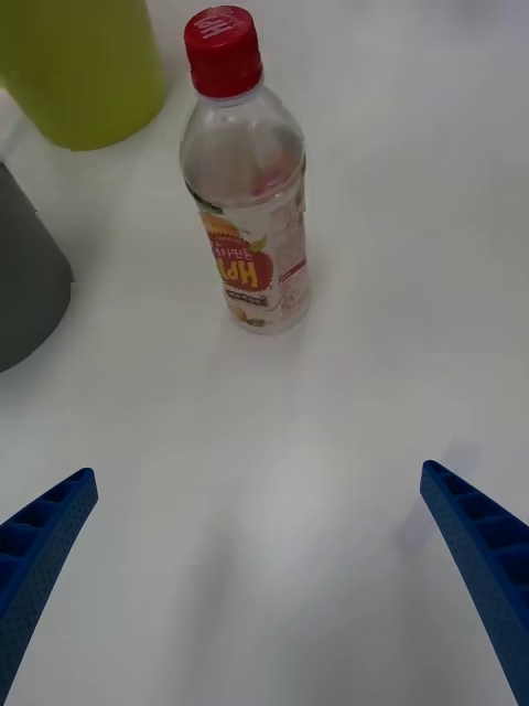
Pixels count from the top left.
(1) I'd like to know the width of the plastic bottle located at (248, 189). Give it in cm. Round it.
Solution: 6 centimeters
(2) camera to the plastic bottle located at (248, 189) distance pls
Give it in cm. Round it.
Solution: 22 centimeters
